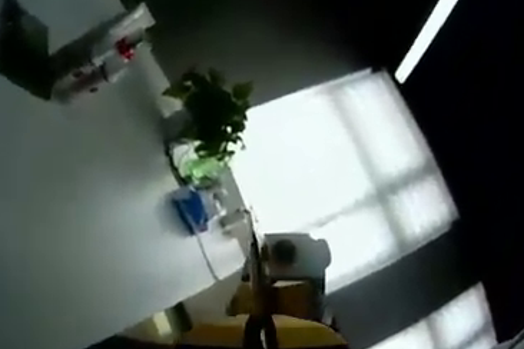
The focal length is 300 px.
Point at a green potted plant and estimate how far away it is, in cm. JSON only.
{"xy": [209, 122], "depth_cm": 113.9}
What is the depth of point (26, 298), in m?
0.196
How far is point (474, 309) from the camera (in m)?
2.261
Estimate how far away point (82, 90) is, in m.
0.396
